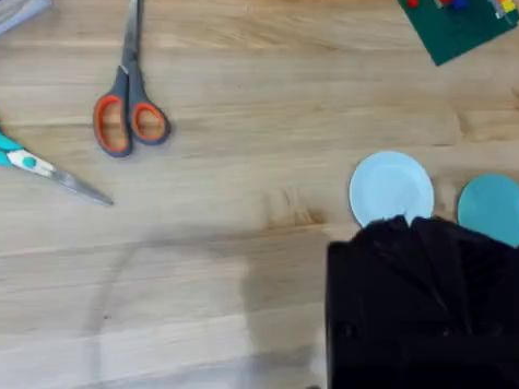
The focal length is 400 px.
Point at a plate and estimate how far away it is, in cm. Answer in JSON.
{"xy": [390, 188], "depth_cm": 51.3}
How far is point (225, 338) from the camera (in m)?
0.44
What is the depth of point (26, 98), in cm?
43.7
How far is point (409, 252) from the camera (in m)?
0.16
